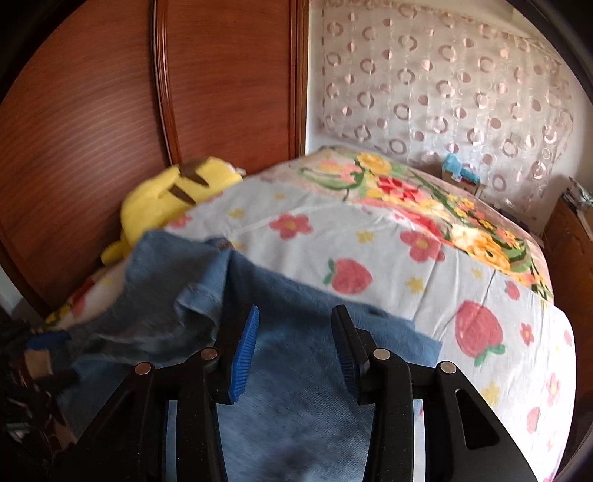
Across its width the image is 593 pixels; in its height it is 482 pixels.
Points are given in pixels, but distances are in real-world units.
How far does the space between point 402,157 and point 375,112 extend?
44.0cm

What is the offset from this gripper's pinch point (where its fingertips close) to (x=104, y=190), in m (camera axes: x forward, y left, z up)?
(0.358, 0.552, 0.233)

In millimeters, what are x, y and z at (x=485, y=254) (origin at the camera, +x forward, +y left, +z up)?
(710, -805, 14)

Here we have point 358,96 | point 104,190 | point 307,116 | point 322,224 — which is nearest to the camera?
point 322,224

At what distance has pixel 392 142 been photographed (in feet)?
5.28

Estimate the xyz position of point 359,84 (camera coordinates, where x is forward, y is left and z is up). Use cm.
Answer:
(142.3, -54.7, 140.6)

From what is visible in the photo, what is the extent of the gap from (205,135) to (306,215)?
603 millimetres

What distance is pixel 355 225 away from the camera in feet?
1.09

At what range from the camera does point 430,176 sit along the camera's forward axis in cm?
113.6

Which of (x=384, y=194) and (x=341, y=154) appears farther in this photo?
(x=341, y=154)

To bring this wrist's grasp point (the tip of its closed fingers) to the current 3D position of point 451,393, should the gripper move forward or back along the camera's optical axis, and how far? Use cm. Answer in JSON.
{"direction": "back", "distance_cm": 7.5}

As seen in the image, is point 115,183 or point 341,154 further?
point 341,154

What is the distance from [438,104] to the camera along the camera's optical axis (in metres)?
1.18

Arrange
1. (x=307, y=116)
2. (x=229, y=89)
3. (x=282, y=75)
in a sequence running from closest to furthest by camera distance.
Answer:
1. (x=229, y=89)
2. (x=282, y=75)
3. (x=307, y=116)

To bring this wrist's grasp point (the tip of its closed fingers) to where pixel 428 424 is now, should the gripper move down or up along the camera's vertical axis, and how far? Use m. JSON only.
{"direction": "down", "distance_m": 0.025}

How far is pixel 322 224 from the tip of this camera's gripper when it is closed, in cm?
22.9

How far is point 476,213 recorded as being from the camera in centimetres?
90.5

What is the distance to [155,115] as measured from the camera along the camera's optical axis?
1.676ft

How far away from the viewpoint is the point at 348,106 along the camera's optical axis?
5.308 feet

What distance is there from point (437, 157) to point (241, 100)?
1554 millimetres

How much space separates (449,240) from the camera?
2.487 feet

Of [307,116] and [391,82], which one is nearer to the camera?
[391,82]

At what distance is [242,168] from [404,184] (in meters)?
0.79

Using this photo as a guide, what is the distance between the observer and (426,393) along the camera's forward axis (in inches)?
2.59

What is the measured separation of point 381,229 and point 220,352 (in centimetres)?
30.5

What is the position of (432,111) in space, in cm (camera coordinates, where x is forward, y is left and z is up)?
(124.5, -106.2, 111.2)

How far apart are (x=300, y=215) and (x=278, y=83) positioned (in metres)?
0.87
